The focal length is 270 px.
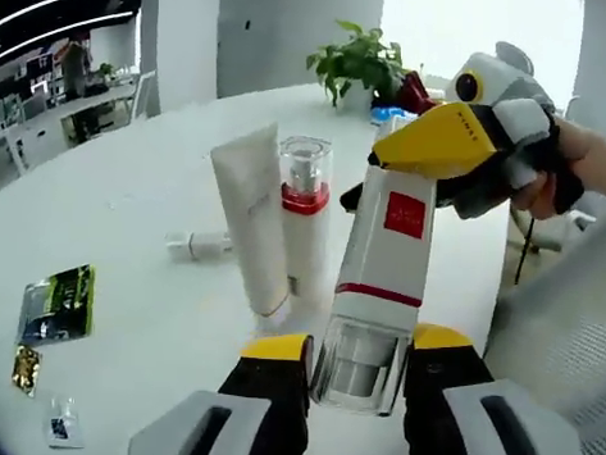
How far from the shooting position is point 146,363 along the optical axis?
0.213 meters

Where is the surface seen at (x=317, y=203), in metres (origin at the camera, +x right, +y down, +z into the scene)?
(0.011, -0.019, 0.209)

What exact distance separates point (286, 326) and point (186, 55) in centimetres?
290.2

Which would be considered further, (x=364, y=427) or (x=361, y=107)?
(x=361, y=107)

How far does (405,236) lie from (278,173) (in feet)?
0.392

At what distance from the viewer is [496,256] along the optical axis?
32.4cm

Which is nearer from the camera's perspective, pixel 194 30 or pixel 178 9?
pixel 178 9

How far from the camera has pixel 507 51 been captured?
0.420ft

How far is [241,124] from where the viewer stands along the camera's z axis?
2.530 ft

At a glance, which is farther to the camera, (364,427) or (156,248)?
(156,248)

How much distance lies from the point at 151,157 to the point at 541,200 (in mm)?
727

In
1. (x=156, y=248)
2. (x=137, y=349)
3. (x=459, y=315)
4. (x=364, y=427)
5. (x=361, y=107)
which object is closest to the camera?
(x=364, y=427)

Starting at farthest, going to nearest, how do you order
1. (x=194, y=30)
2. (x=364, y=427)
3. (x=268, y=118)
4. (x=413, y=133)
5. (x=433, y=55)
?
(x=194, y=30) → (x=433, y=55) → (x=268, y=118) → (x=364, y=427) → (x=413, y=133)

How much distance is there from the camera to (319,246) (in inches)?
9.32

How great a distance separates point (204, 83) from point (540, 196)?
311.2 cm

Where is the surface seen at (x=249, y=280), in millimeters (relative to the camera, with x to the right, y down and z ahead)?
(-42, 40, 204)

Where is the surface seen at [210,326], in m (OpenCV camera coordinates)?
(-0.097, 0.101, 0.257)

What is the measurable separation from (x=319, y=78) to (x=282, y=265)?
3.138ft

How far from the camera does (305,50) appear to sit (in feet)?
7.807

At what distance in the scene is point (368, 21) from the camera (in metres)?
1.875

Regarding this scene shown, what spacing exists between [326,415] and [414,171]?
0.668 feet

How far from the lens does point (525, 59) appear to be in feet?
0.399

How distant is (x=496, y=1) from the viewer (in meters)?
1.140
